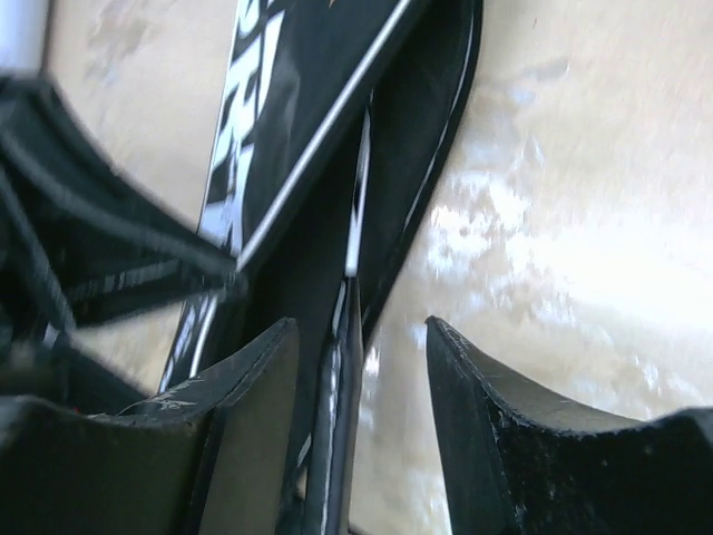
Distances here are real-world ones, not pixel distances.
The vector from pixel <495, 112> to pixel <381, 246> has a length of 0.117 m.
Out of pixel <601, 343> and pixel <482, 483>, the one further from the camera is pixel <601, 343>.
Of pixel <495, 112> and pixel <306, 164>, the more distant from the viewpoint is pixel <495, 112>.
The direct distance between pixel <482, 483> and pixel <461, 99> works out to 0.274 m.
